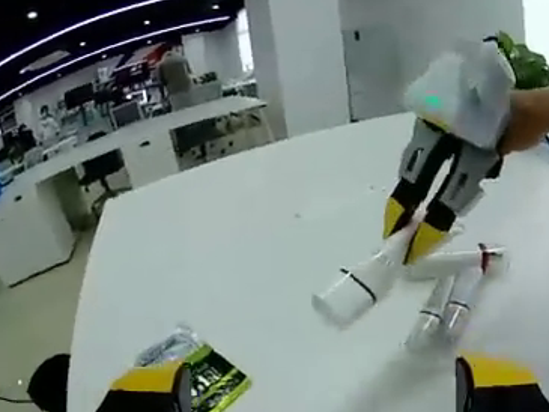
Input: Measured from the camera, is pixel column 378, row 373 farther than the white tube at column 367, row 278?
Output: Yes.
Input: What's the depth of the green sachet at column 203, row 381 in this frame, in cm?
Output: 33.2
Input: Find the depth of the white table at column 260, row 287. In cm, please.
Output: 47.3
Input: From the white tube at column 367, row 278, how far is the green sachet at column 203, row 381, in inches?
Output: 9.3
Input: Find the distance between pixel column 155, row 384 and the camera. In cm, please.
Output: 8.3
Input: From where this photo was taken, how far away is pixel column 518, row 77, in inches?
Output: 27.7
